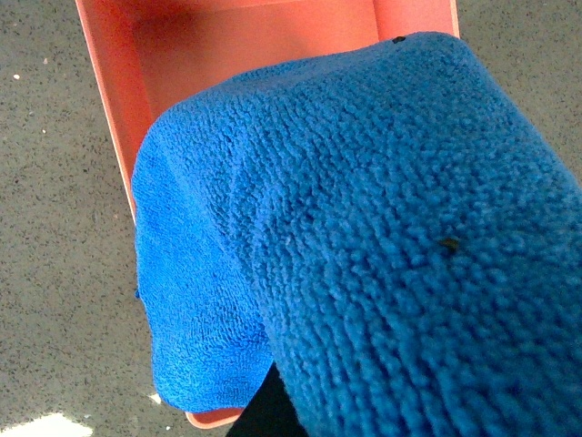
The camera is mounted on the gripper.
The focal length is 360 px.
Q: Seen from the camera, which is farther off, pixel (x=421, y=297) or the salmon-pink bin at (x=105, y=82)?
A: The salmon-pink bin at (x=105, y=82).
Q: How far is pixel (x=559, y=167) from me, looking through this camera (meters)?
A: 0.069m.
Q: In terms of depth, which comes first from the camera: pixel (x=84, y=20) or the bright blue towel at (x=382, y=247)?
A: The bright blue towel at (x=382, y=247).
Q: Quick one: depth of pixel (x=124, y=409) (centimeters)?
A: 34.3cm.
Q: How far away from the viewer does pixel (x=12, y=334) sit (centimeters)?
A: 31.5cm.
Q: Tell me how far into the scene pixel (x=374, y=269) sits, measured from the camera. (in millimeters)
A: 65mm.
